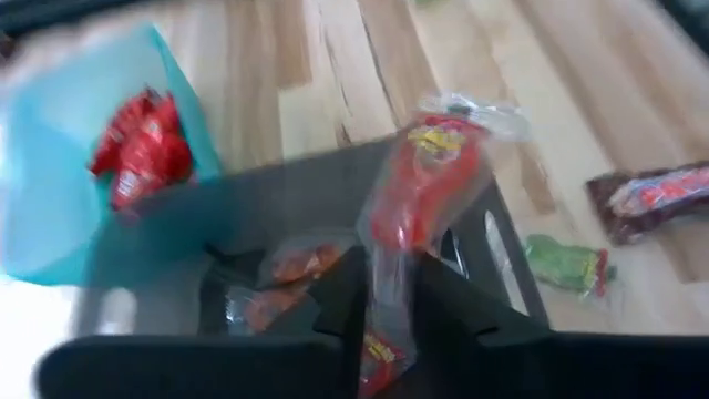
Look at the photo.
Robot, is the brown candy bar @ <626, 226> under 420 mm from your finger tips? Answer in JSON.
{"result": true}
